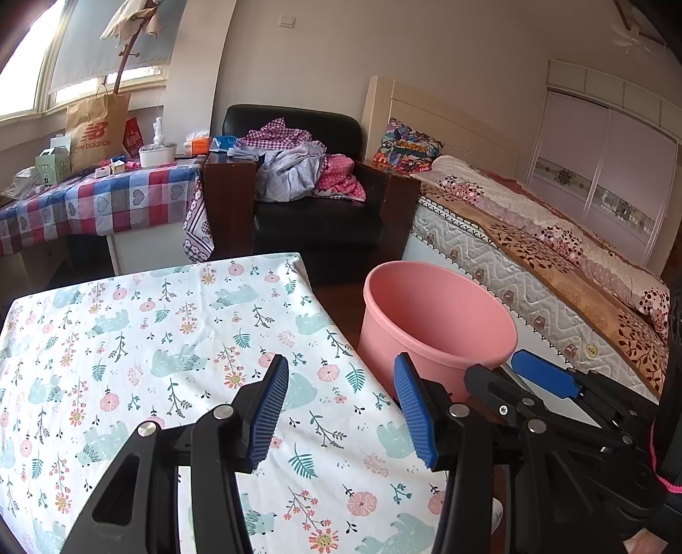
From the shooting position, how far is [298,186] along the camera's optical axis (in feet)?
3.360

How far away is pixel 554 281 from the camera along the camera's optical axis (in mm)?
672

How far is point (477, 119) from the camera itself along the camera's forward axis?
1787mm

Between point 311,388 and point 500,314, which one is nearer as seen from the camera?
point 311,388

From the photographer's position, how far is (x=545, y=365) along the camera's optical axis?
142 millimetres

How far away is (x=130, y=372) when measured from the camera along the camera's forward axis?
0.199 metres

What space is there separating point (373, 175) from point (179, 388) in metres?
1.165

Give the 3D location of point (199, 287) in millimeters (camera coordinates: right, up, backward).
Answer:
(-192, -13, -332)

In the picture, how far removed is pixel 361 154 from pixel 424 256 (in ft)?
2.619

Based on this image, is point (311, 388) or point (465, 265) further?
point (465, 265)

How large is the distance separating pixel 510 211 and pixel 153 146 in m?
1.575

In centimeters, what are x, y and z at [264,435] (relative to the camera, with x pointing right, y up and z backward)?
(-2.6, -5.2, -7.6)

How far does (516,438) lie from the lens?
0.062 meters

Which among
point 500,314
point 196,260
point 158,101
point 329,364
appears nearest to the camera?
point 329,364

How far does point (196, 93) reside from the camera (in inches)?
40.38

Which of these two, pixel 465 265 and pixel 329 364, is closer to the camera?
pixel 329 364

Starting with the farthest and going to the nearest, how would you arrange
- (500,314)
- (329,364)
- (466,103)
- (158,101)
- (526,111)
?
(526,111) → (466,103) → (158,101) → (500,314) → (329,364)

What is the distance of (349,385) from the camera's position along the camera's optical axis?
246 mm

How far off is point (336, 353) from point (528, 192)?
2.161 metres

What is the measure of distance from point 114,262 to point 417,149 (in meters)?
1.693

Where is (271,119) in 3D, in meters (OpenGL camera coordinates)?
(-0.359, 0.826, -1.211)

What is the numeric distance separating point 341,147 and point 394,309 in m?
1.275

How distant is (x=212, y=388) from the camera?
21.6cm
